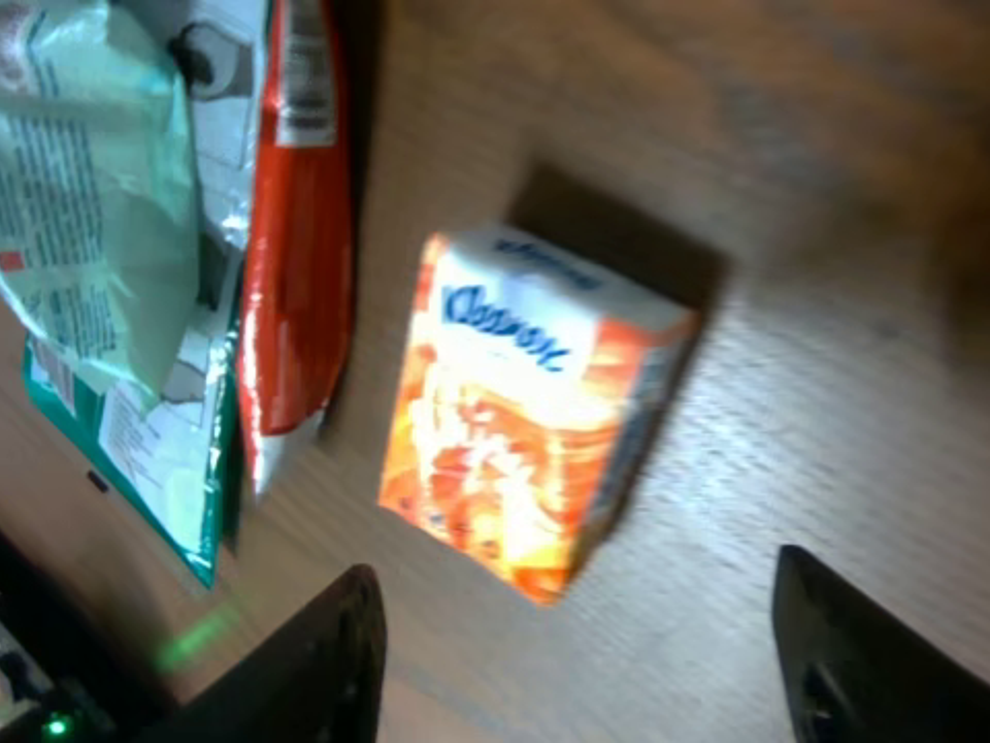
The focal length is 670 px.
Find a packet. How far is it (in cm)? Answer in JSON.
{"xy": [543, 349], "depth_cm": 12.9}
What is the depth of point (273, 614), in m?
0.274
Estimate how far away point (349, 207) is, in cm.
17.6
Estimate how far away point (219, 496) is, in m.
0.244
